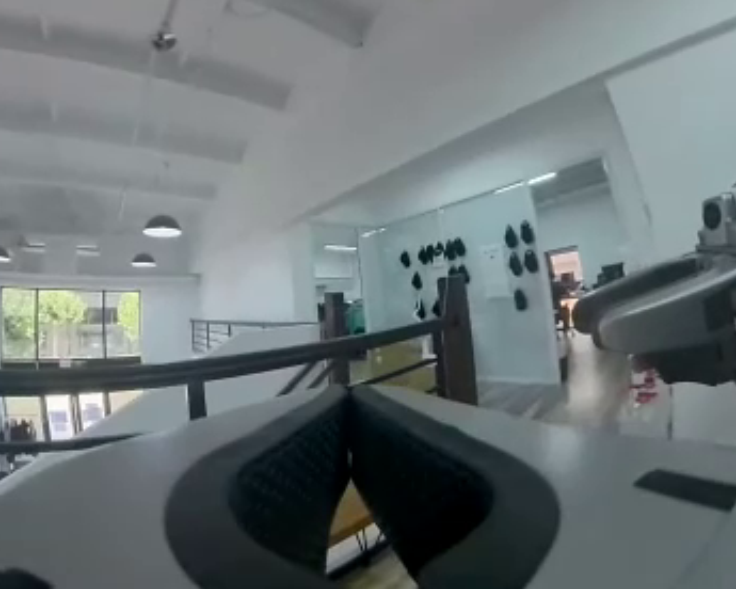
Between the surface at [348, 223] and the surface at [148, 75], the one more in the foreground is the surface at [148, 75].
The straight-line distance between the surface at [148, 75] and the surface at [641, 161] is 3.5 m.
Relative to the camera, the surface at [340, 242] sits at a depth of 5.1 m.
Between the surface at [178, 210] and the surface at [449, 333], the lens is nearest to the surface at [449, 333].
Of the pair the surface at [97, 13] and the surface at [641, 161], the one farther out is the surface at [97, 13].
